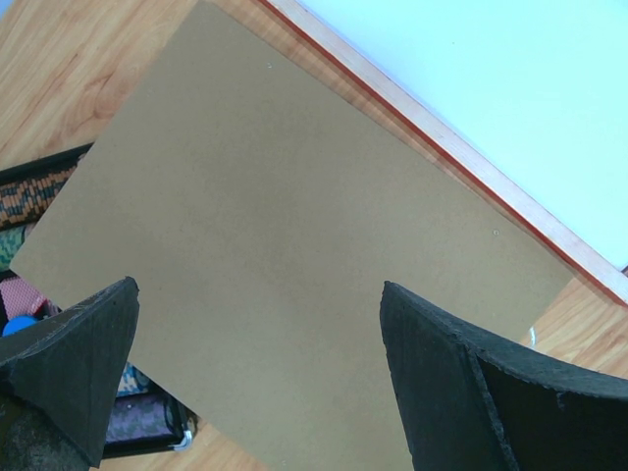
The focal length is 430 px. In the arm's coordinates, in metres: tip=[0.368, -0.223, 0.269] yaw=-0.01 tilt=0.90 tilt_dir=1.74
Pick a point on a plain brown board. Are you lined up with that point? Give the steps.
Plain brown board: pixel (245, 198)
Going straight down, the gripper lands at: (314, 257)
Error right in the picture ≈ -0.061 m
Error up in the picture ≈ 0.050 m
Picture right, in the arm's axes = (cos(yaw), sin(yaw)) = (cos(-0.01), sin(-0.01)) = (1.000, -0.010)
Picture up, in the arm's axes = (-sin(yaw), cos(yaw)) = (0.010, 1.000)
Move = error right · picture right + error up · picture up = -0.061 · (1.000, -0.010) + 0.050 · (0.010, 1.000) = (-0.060, 0.051) m
Goal = tip + move = (0.368, -0.223) + (-0.060, 0.051) = (0.308, -0.172) m
Length of the move = √((-0.060)² + 0.051²) = 0.079 m
Lined up (within 0.02 m)? 0.079 ≥ 0.02, so no
